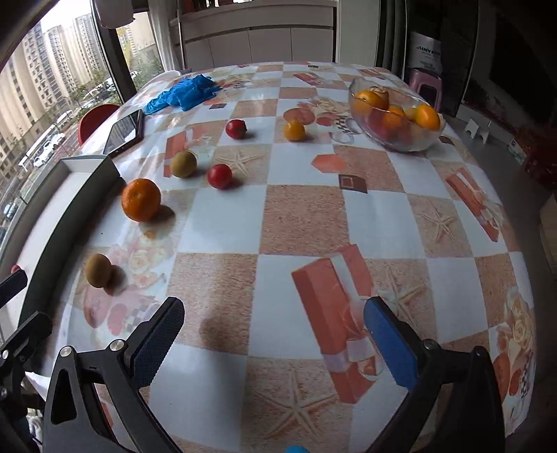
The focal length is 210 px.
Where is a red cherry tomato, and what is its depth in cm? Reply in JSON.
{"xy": [219, 176], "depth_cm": 16.9}
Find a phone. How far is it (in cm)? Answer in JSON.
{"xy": [126, 132], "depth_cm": 27.0}
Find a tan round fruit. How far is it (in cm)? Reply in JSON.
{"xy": [97, 266], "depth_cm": 12.6}
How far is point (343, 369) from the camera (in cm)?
10.3
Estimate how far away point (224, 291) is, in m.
0.133
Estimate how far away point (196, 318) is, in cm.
12.5
